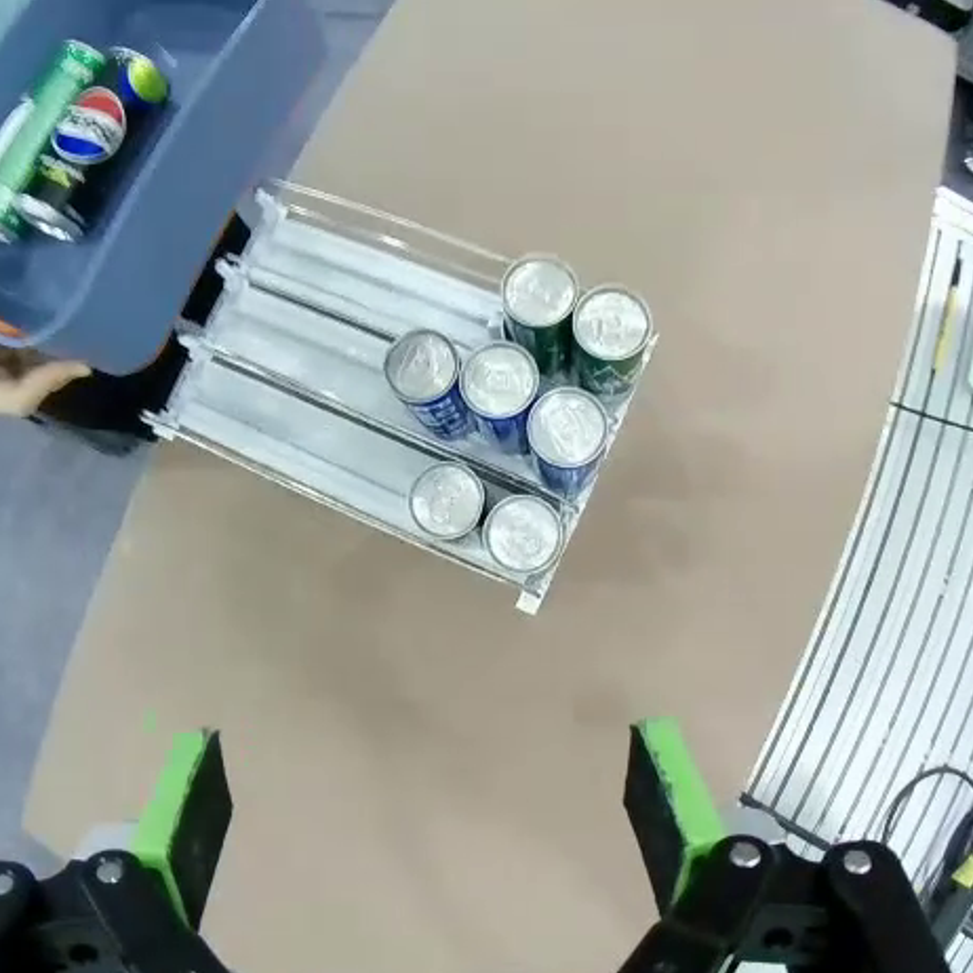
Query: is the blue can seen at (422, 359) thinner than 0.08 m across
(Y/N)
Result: Y
